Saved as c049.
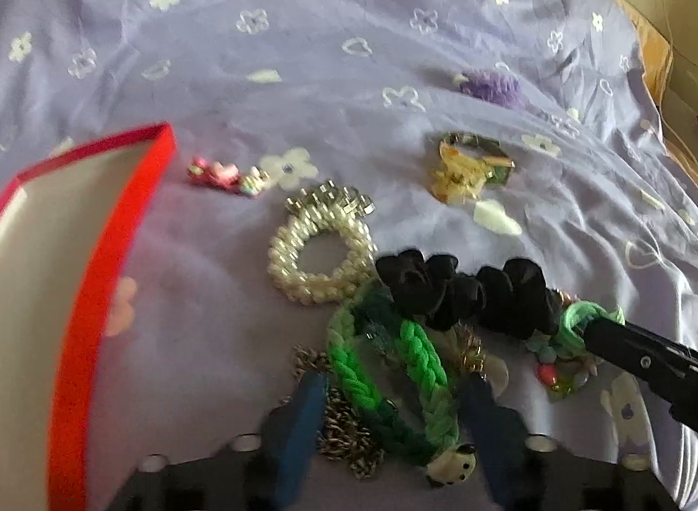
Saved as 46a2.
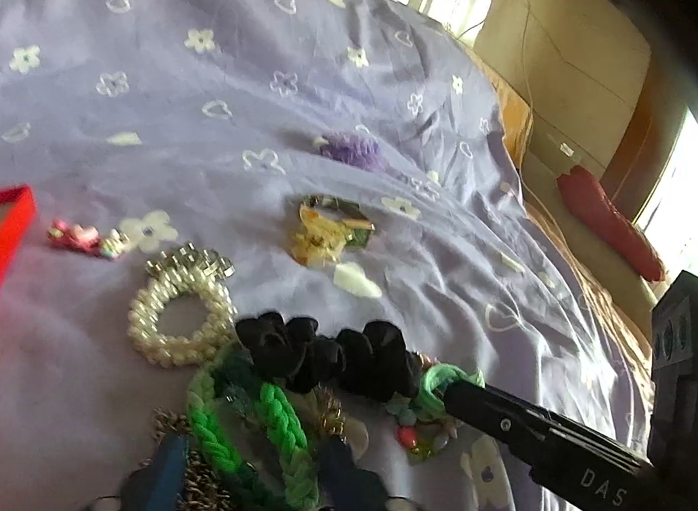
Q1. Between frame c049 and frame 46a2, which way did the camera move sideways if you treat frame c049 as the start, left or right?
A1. right

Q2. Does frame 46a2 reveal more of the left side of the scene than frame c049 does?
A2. no

